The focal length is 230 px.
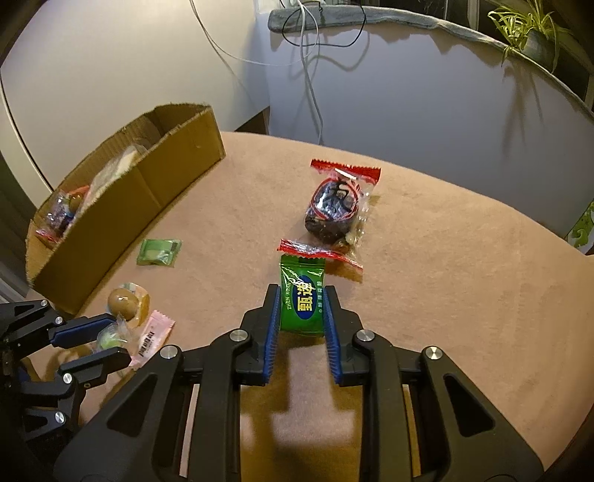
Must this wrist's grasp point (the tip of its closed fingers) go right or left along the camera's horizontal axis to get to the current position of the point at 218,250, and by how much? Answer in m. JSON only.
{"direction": "left", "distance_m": 0.061}

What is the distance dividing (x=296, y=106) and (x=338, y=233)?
611mm

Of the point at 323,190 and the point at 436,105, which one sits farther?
the point at 436,105

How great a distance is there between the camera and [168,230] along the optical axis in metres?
0.18

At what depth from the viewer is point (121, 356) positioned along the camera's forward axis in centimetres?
9.0

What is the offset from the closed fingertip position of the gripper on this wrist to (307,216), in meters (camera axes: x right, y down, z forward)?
(0.005, -0.048, 0.020)

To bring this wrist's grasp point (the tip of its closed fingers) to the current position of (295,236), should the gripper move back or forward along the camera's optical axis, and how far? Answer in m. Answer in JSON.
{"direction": "forward", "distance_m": 0.036}

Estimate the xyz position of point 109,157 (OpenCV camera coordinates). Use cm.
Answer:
(-27.3, -11.1, 23.0)

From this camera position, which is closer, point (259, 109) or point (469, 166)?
point (469, 166)

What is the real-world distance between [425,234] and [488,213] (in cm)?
8.6

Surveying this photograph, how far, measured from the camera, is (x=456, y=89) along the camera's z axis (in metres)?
0.36

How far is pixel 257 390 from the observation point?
10.4 cm

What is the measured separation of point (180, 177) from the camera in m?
0.20

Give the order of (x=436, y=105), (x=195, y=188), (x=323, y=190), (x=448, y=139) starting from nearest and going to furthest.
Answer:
(x=323, y=190) → (x=195, y=188) → (x=436, y=105) → (x=448, y=139)

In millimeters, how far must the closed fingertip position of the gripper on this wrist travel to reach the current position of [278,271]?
27

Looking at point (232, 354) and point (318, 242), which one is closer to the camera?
point (232, 354)

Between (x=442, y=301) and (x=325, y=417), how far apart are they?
0.10 m

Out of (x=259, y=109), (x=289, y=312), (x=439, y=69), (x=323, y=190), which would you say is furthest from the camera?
(x=259, y=109)

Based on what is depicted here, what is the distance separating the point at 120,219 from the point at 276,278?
14.6 cm

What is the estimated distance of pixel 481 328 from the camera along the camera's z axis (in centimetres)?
10.5

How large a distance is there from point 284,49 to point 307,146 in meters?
0.48

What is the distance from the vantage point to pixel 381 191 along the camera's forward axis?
0.613 ft

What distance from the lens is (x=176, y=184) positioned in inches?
7.78

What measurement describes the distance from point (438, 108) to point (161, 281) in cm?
62.5

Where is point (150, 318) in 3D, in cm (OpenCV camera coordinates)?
(-10.5, 6.1, 13.0)

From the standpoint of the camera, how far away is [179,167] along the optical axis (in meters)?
0.19

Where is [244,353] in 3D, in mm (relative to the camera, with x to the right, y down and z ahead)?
(-19, 43, 72)
